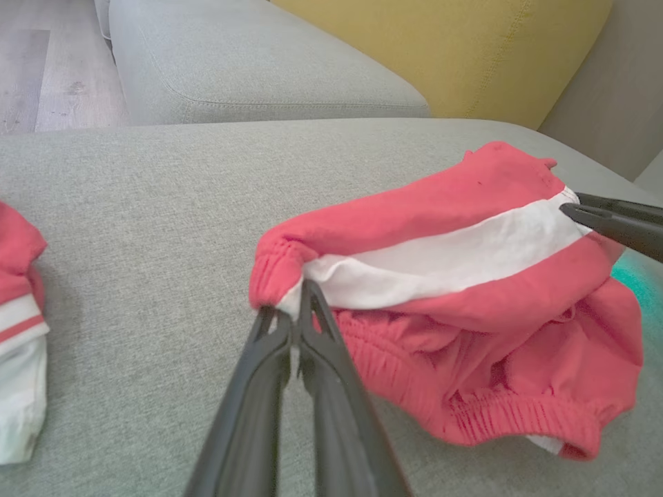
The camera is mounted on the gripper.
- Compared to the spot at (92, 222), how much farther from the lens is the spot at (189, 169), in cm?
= 6.8
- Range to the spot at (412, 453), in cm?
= 15.1
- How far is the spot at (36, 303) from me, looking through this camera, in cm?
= 13.0
